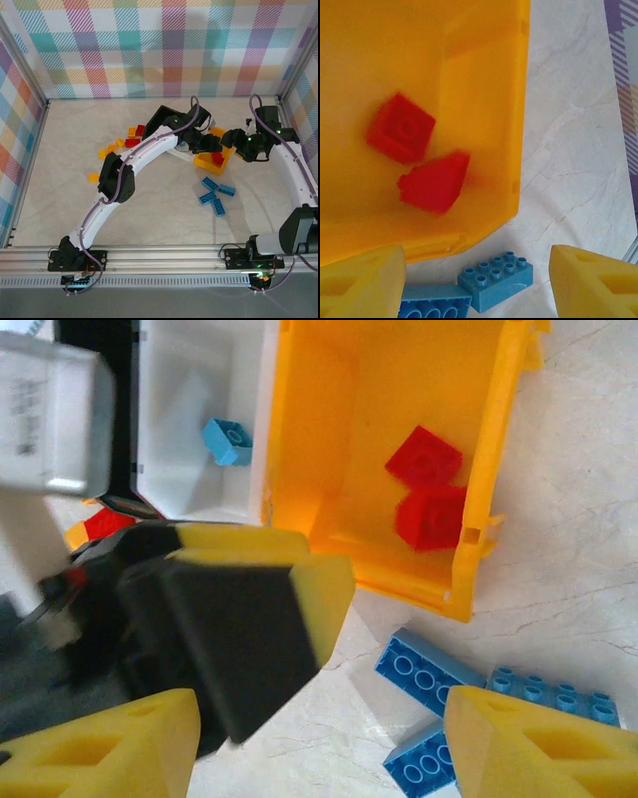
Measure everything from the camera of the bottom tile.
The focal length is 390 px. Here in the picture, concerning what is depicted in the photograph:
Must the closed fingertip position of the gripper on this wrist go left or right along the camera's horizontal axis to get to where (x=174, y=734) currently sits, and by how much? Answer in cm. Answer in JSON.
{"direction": "left", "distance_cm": 3.0}

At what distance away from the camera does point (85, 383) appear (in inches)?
4.36

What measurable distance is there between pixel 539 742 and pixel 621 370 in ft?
0.69

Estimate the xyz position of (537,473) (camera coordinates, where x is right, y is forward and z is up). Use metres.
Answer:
(0.126, 0.219, 0.049)

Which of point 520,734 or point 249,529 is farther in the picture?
point 249,529

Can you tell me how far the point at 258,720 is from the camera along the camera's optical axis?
0.12 m

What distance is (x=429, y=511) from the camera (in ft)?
0.70

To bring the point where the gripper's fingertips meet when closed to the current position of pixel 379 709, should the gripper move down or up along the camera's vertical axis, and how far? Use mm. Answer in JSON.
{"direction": "down", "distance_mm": 79}

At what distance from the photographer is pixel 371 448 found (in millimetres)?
268

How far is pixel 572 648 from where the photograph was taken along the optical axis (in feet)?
0.73

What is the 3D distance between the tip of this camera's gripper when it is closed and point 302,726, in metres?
0.28

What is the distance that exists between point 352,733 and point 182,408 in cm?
28.8

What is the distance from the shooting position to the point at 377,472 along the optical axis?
26.7cm

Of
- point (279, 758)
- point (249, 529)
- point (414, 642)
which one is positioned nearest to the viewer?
point (249, 529)

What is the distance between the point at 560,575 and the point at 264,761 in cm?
30.6

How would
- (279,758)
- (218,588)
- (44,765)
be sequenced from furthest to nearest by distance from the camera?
1. (279,758)
2. (218,588)
3. (44,765)

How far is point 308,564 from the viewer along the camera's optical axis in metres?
0.12

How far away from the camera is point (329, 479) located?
26.3 centimetres

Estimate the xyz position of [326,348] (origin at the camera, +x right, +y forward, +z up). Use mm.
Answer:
(7, 231, 126)

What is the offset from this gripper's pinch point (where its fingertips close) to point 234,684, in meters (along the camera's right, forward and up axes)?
(-0.024, 0.020, -0.001)

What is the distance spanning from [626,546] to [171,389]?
12.04 inches

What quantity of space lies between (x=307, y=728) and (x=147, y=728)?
295 mm

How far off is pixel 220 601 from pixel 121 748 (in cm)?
4.8

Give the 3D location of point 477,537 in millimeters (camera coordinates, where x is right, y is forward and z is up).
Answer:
(78, 185, 11)

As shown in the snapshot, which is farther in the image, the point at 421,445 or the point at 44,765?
the point at 421,445

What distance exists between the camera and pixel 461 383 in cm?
23.2

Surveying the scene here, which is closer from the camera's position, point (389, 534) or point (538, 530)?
point (538, 530)
